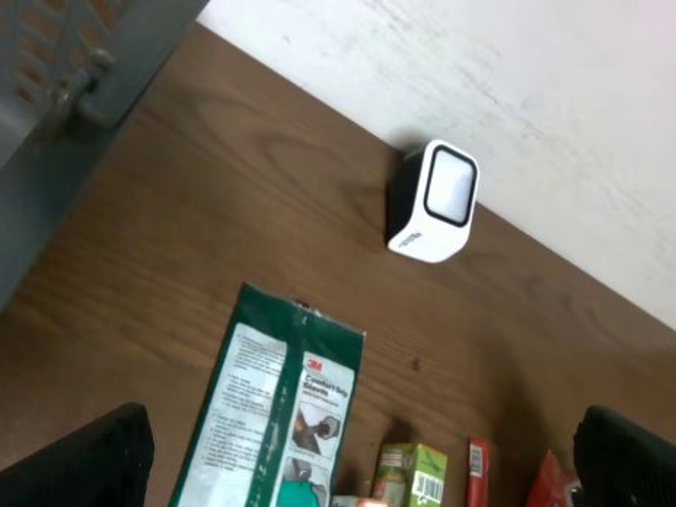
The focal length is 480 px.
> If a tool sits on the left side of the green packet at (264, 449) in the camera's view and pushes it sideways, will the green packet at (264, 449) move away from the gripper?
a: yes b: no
b
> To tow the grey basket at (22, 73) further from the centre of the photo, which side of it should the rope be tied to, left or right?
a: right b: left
b
